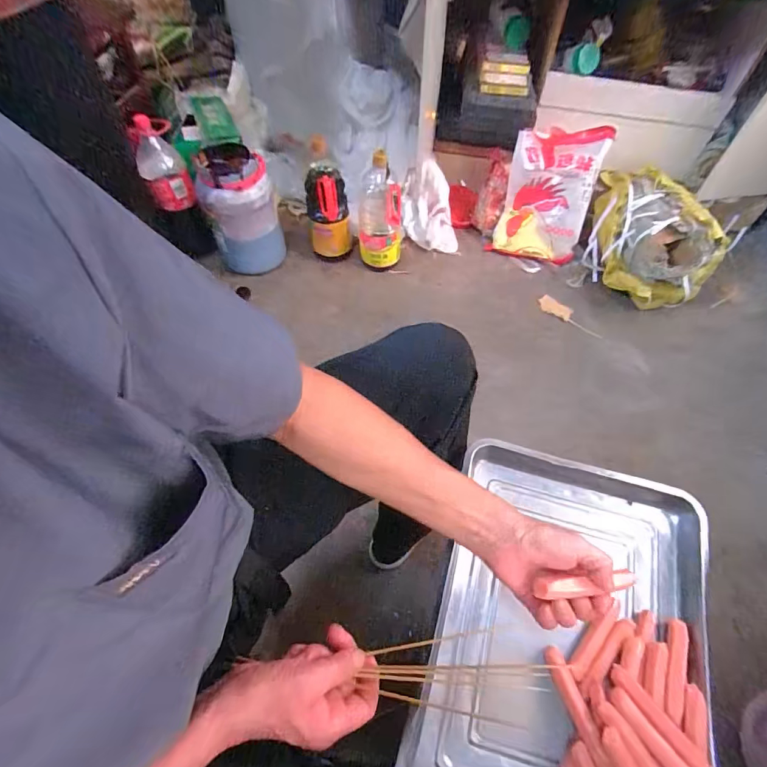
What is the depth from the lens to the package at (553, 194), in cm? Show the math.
Edges: (586, 128), (551, 263)
Actual size across the view ≈ 37.3 cm
Size in pixels = sqrt((586 - 551)^2 + (263 - 128)^2) = 139 px
Focal length ≈ 410 px
Depth = focal length * actual size / size in pixels = 410 * 37.3 / 139 = 110.0 cm
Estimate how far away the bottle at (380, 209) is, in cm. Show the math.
Edges: (380, 148), (380, 270)
Actual size across the view ≈ 31.1 cm
Size in pixels = 270 - 148 = 122 px
Depth = focal length * actual size / size in pixels = 410 * 31.1 / 122 = 104.5 cm
